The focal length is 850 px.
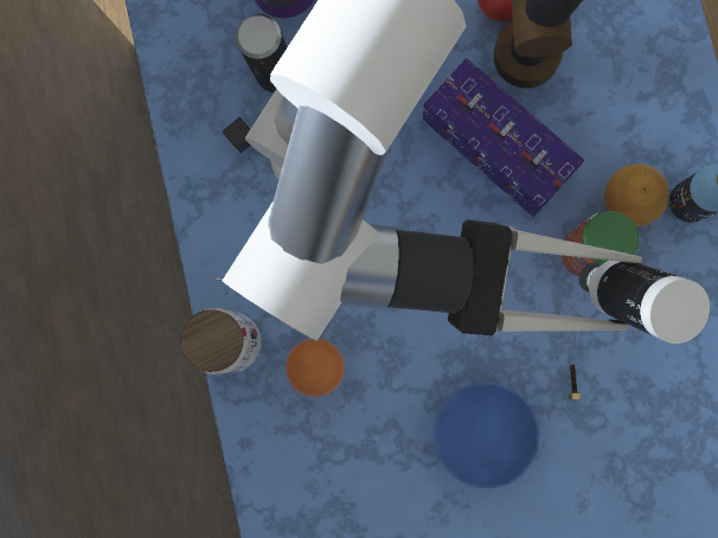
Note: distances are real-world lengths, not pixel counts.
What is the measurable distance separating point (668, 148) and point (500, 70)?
9.25 inches

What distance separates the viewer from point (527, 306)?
106.7cm

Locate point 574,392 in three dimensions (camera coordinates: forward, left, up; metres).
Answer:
(1.042, -0.266, -0.153)

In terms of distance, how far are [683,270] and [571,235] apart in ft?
0.545

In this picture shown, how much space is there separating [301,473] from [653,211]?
0.537m

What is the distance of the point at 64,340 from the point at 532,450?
2.055 ft

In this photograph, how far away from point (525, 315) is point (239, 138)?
50.9 centimetres

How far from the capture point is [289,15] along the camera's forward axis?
1.120 m

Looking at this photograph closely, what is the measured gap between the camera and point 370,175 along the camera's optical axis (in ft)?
1.957

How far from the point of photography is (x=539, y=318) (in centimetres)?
72.1

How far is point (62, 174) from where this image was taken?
1.277 meters

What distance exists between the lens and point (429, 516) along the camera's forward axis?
104.8 cm

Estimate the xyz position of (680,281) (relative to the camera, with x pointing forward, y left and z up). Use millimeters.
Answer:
(670, -255, -10)

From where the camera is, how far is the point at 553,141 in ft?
3.333

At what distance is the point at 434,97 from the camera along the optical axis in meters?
1.030

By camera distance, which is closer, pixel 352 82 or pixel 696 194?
pixel 352 82

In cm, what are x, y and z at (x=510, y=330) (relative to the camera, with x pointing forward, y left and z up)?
(71.5, -12.8, -5.2)

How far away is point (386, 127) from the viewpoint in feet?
1.758

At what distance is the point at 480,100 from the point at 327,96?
21.49 inches
